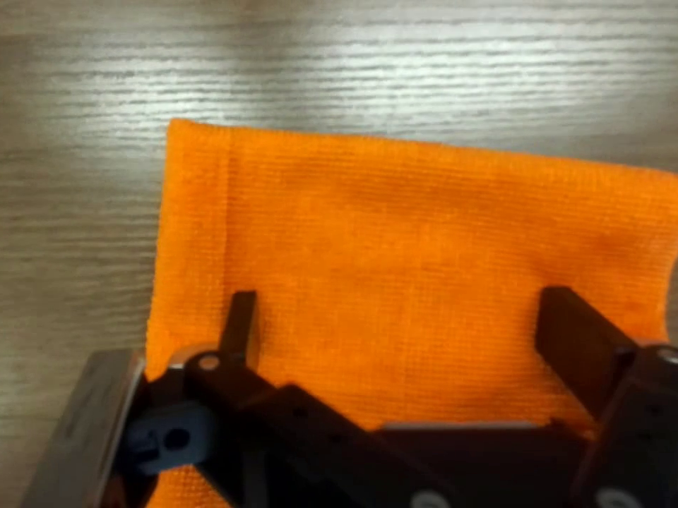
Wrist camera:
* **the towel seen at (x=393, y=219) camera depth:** 16.5 centimetres.
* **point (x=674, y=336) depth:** 17.5 centimetres.
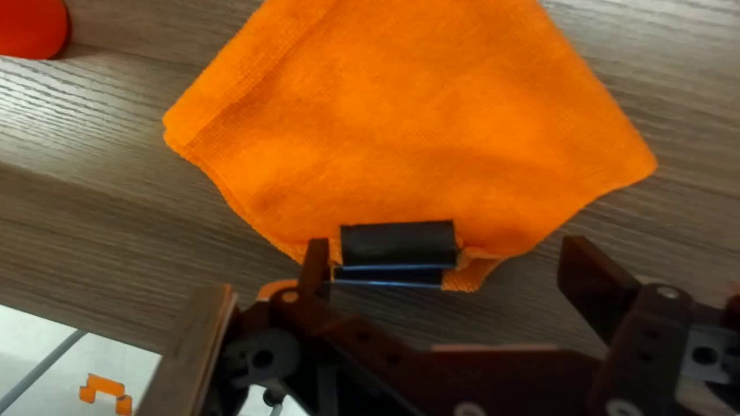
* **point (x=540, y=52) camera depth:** 17.5 centimetres.
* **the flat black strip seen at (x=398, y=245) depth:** 17.8 centimetres.
